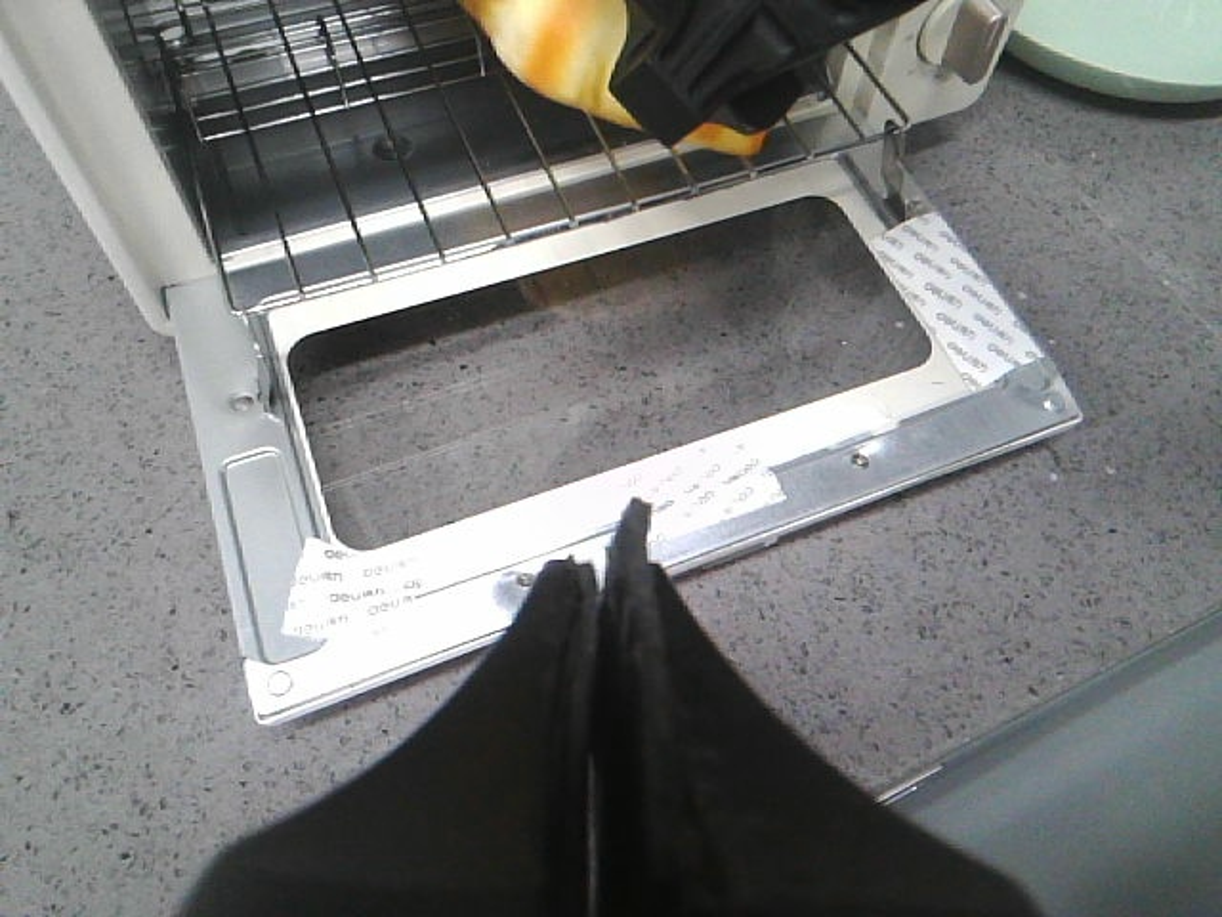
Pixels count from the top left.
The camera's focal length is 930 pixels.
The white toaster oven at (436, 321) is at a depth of 15.1 inches.
